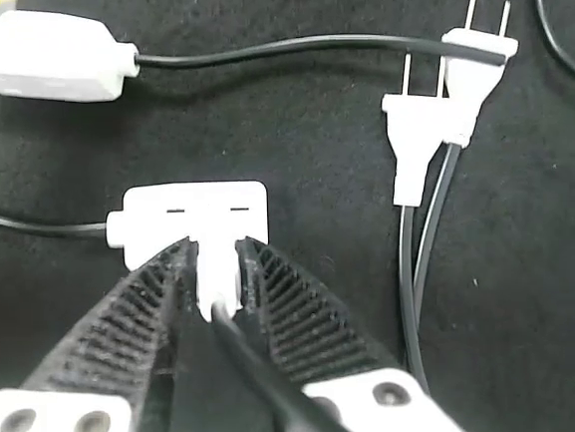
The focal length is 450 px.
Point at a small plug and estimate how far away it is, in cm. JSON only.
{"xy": [417, 118], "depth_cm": 15.6}
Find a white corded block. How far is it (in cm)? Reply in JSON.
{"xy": [42, 55], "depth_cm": 14.4}
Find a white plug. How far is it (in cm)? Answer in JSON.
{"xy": [471, 80], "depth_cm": 15.6}
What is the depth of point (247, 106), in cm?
17.0
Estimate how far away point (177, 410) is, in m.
0.165
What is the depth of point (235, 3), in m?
0.172
